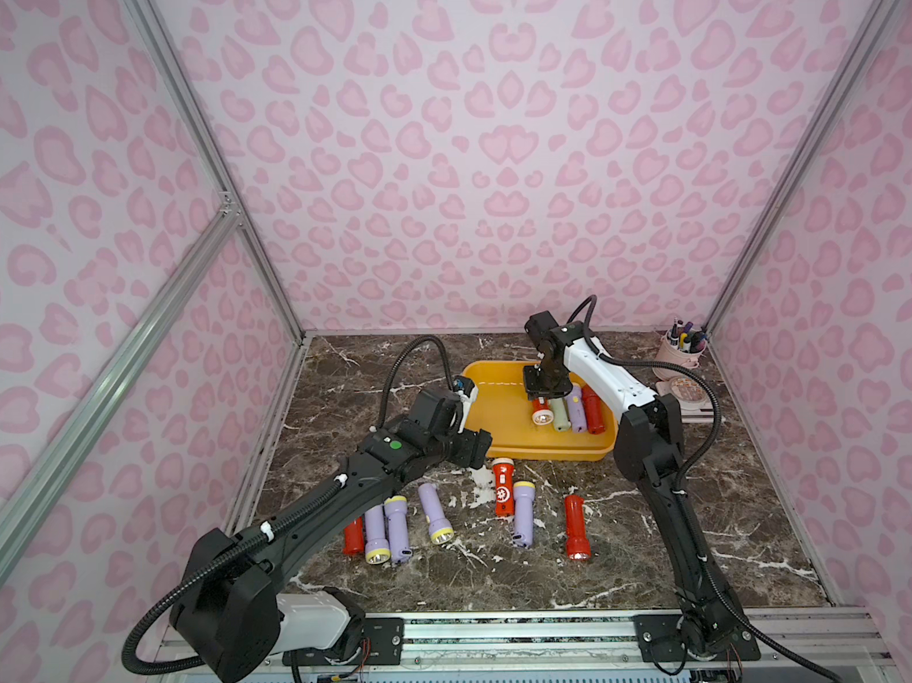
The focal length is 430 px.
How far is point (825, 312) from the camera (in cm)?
87.3
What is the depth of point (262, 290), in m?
1.102
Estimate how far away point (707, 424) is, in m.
1.032
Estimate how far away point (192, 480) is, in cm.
84.6
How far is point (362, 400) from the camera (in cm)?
108.8
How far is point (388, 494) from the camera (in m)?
0.570
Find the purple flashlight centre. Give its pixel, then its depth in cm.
(523, 491), 89.4 cm
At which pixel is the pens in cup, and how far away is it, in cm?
(682, 336), 102.2 cm
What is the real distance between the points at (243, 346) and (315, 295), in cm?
23.8
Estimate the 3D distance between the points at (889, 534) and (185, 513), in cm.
127.3
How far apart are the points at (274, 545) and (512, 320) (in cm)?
91.7
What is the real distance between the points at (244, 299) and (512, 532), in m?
0.813
